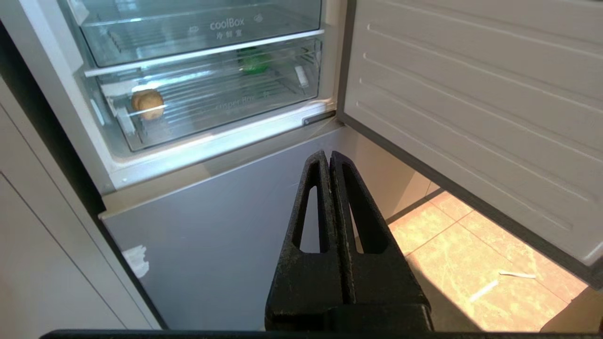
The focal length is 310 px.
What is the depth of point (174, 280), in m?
0.72
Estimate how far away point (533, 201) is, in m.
0.45
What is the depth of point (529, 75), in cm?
39.7
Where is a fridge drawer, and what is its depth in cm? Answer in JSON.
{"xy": [134, 29], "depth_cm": 49.3}
